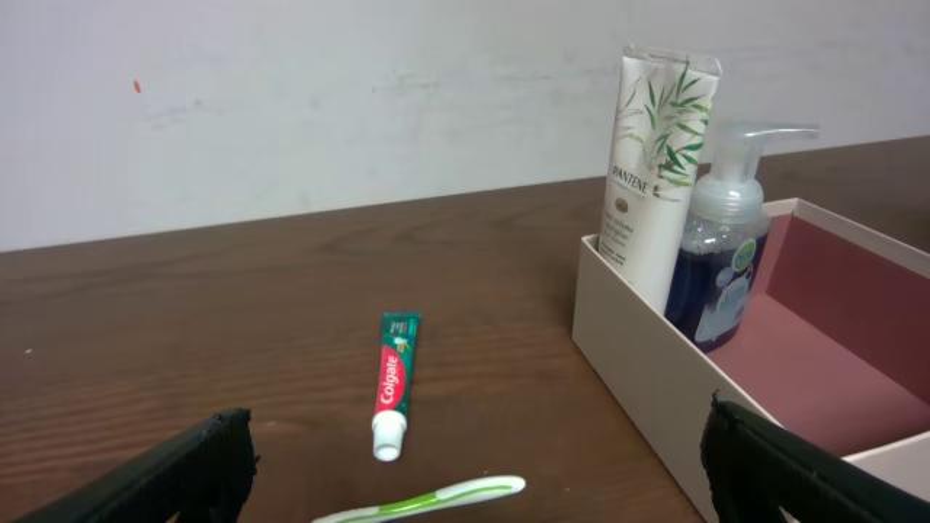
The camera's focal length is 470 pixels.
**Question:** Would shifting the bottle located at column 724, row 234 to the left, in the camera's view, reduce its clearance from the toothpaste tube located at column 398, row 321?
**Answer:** yes

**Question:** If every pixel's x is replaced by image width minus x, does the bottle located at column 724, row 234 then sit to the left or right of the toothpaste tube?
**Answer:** left

